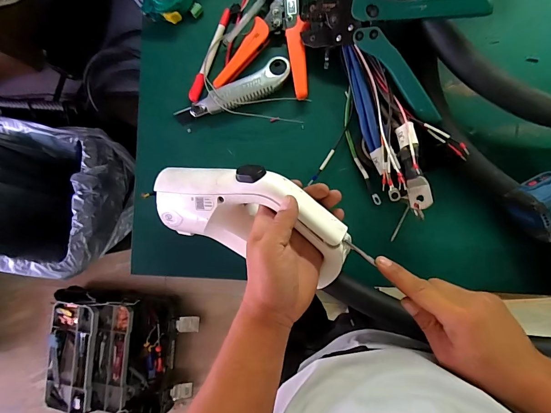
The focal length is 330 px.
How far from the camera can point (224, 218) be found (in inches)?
14.44

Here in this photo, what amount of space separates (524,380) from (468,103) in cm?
31.9

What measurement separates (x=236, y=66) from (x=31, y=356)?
1.67 m

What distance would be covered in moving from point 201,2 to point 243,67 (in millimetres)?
122

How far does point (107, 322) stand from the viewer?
1248 mm

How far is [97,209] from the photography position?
0.84 metres

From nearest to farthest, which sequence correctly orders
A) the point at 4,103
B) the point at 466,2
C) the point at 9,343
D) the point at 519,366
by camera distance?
the point at 519,366, the point at 466,2, the point at 4,103, the point at 9,343

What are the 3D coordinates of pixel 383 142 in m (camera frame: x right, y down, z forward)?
(0.130, -0.077, 0.397)

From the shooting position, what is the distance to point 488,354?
10.34 inches

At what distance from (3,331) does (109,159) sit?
1118mm

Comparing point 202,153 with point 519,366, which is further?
point 202,153

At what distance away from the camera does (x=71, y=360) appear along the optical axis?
119.8 cm

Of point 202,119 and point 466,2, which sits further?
point 202,119

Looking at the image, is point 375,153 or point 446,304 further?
point 375,153

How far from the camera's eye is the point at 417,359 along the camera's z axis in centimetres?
28.7

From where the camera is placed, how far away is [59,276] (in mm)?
846

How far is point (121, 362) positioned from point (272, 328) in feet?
3.79

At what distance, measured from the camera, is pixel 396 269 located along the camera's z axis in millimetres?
310

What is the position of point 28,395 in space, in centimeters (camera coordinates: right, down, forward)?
(-106.2, 81.5, 142.5)

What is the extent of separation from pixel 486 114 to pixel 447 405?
13.64 inches

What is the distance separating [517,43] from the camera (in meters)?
0.42

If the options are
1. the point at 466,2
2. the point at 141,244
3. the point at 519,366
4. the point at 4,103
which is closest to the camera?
the point at 519,366

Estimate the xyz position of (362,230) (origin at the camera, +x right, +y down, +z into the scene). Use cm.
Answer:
(11.5, 3.2, 43.7)
